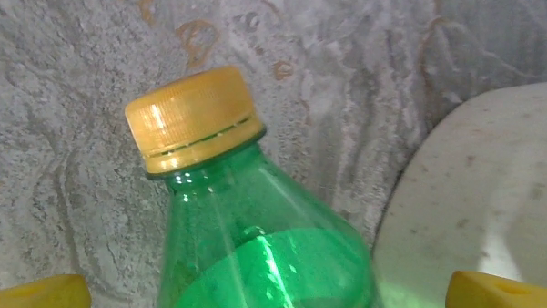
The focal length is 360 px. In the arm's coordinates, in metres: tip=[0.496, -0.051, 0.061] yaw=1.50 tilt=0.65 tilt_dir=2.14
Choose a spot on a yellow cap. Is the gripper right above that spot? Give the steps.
Yellow cap: pixel (194, 119)
Where the gripper would land: (265, 292)
Error right in the picture ≈ -0.020 m
Error up in the picture ≈ 0.044 m
Picture right, in the arm's axes = (cos(yaw), sin(yaw)) = (cos(1.50), sin(1.50)) = (0.071, 0.997)
Picture up, in the arm's axes = (-sin(yaw), cos(yaw)) = (-0.997, 0.071)
Move = error right * picture right + error up * picture up = -0.020 * (0.071, 0.997) + 0.044 * (-0.997, 0.071) = (-0.045, -0.017) m
New position = tip + move = (0.496, -0.051) + (-0.045, -0.017) = (0.451, -0.068) m
Length of the move = sqrt((-0.045)^2 + (-0.017)^2) = 0.048 m
Lined up (within 0.02 m)? 0.048 >= 0.02, so no
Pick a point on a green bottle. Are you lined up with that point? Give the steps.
Green bottle: pixel (256, 285)
Where the gripper would land: (265, 292)
Error right in the picture ≈ -0.010 m
Error up in the picture ≈ 0.008 m
Picture right, in the arm's axes = (cos(yaw), sin(yaw)) = (cos(1.50), sin(1.50)) = (0.071, 0.997)
Picture up, in the arm's axes = (-sin(yaw), cos(yaw)) = (-0.997, 0.071)
Move = error right * picture right + error up * picture up = -0.010 * (0.071, 0.997) + 0.008 * (-0.997, 0.071) = (-0.009, -0.009) m
New position = tip + move = (0.496, -0.051) + (-0.009, -0.009) = (0.487, -0.060) m
Length of the move = sqrt((-0.009)^2 + (-0.009)^2) = 0.013 m
Lined up (within 0.02 m)? 0.013 < 0.02, so yes
